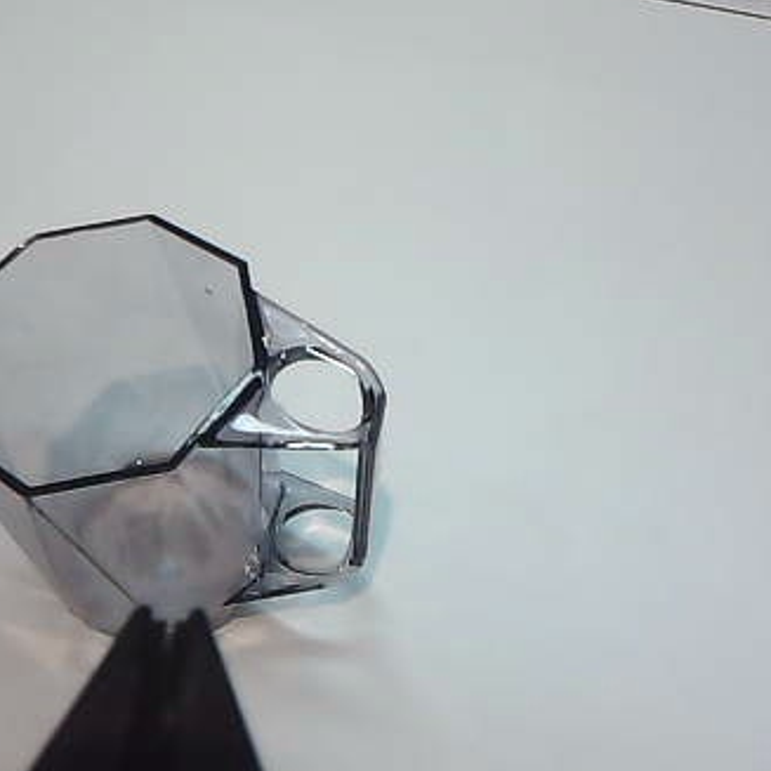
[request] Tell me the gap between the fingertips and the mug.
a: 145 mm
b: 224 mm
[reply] b
